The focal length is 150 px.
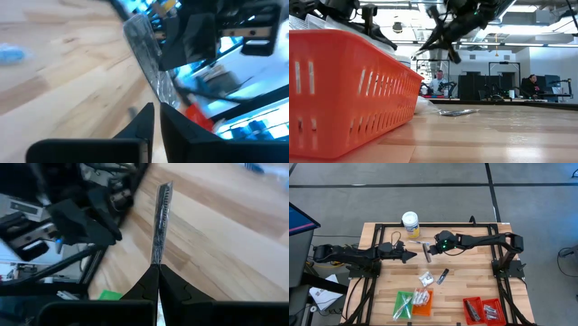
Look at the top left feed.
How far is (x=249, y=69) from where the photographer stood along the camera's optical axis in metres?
3.284

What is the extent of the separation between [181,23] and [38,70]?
236 mm

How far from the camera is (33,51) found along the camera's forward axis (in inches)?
9.68

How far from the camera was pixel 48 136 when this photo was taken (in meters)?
0.203

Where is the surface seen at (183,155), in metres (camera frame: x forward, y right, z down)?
(0.061, 0.016, 0.030)

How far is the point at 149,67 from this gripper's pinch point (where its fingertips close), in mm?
58

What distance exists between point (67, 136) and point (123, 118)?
0.132 meters

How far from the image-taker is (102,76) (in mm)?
351

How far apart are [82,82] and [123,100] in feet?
0.366

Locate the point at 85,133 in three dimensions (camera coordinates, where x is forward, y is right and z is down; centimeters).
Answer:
(24.5, -10.2, 8.5)

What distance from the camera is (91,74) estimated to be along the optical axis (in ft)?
1.071

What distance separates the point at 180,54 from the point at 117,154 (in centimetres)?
16.1

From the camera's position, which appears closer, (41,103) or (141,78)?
(41,103)

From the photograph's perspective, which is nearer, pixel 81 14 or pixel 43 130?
pixel 43 130

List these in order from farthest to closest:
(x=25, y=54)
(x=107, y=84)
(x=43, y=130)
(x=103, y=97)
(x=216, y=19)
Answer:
(x=107, y=84)
(x=103, y=97)
(x=25, y=54)
(x=43, y=130)
(x=216, y=19)

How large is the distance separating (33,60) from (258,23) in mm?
318

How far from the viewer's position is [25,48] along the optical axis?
9.43 inches

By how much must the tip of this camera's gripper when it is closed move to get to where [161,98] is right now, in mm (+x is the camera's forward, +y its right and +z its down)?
(55, 8, -2)

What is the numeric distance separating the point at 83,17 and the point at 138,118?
42.9 centimetres

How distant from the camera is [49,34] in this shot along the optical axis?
29.1cm

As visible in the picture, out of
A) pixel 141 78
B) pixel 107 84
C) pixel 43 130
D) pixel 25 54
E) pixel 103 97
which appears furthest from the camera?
pixel 141 78

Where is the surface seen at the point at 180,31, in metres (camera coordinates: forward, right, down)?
(0.194, 0.046, -0.068)

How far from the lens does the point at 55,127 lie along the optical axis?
0.704 feet

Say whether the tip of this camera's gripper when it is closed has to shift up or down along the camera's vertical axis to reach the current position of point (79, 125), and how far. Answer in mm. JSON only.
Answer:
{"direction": "down", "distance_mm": 52}

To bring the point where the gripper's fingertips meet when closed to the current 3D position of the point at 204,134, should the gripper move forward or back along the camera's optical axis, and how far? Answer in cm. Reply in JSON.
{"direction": "back", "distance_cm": 4.8}

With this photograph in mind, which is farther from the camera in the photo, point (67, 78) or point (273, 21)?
point (67, 78)

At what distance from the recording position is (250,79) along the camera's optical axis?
3280 mm
